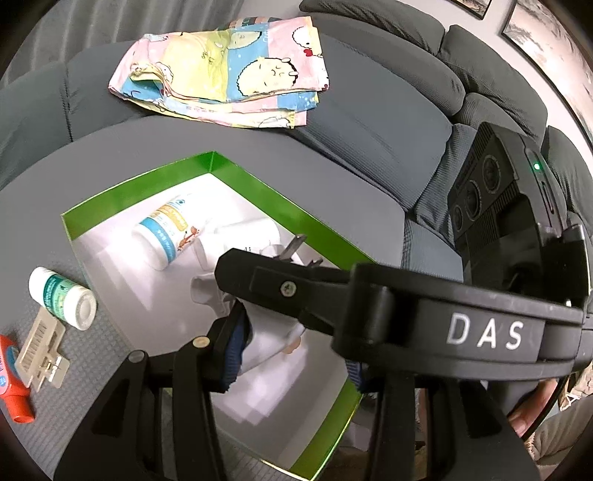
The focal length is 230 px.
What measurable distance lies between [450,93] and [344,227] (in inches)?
24.70

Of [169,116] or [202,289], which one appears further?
[169,116]

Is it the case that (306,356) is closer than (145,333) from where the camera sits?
No

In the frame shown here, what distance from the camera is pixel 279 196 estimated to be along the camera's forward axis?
24.3cm

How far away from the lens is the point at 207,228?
0.707ft

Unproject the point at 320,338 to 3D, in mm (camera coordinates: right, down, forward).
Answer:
(25, 97, 220)

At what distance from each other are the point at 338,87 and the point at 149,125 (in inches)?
18.67

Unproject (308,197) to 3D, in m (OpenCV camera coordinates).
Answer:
(0.020, -0.082, 0.392)

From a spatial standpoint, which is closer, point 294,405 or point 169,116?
point 294,405

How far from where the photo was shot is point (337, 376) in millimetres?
196

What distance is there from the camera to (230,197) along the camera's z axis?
256 mm

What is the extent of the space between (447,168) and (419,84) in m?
0.284

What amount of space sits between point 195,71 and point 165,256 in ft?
1.833

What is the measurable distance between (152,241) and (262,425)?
0.183m

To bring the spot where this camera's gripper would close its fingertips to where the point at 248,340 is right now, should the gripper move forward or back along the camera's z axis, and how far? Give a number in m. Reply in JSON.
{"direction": "back", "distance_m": 0.030}

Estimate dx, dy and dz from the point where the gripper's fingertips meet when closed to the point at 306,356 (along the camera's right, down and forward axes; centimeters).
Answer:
(1.0, 7.3, 7.2)

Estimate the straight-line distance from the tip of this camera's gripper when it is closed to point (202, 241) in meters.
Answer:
0.117

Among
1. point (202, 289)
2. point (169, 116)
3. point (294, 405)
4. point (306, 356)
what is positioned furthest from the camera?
point (169, 116)

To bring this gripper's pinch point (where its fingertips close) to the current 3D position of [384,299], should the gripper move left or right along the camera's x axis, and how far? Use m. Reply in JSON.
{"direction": "right", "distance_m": 0.021}

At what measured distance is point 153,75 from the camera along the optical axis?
32.3cm

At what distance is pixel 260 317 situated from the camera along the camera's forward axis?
0.102 m

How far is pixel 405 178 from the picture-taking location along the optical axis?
543 millimetres

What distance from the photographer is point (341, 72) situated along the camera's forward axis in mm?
481

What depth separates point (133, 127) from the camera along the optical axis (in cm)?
35.9

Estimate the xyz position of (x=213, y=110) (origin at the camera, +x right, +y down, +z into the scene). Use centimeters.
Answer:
(-21.1, -34.2, 48.3)

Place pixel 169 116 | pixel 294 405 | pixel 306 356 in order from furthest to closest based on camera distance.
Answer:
pixel 169 116, pixel 306 356, pixel 294 405

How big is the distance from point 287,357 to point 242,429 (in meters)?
0.081
